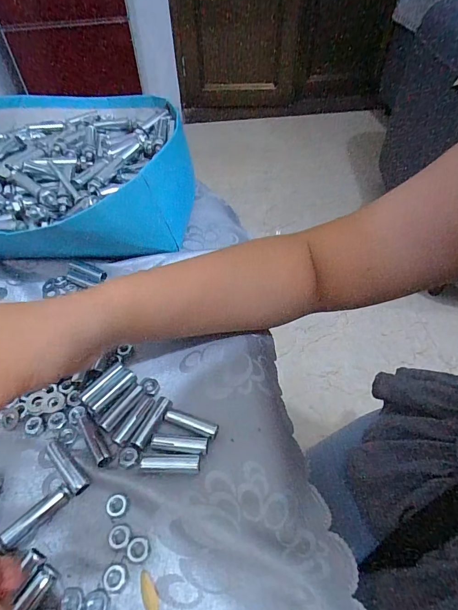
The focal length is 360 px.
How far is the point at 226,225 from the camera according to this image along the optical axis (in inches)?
17.02

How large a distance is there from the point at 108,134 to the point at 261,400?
0.34 metres

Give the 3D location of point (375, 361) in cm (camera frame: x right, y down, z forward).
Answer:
(47.9, 18.5, 118.1)

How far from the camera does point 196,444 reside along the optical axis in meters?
0.25

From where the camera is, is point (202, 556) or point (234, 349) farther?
point (234, 349)

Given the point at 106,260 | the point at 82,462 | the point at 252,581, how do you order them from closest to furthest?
the point at 252,581 → the point at 82,462 → the point at 106,260

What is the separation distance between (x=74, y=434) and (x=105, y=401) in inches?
1.21

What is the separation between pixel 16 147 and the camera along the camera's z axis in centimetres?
37.5

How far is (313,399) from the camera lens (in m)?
1.09

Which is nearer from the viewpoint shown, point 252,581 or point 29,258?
point 252,581

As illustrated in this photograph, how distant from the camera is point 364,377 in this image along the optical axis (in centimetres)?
114.6

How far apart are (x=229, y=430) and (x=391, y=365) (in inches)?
41.79

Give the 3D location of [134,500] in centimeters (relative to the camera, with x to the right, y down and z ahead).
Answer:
(-6.1, 12.6, 23.2)

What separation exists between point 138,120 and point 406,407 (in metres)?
0.49

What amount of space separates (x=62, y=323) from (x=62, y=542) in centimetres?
13.5

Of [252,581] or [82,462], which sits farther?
[82,462]

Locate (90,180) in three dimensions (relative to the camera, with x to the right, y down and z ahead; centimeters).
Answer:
(-12.9, -11.6, 33.4)

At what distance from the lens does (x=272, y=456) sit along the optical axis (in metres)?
0.25

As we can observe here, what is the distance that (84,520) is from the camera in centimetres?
22.7

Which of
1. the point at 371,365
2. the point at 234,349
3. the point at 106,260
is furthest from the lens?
the point at 371,365

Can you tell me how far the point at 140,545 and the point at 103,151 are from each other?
14.16 inches

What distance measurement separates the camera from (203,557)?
0.21 m

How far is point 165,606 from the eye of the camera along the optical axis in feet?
0.65
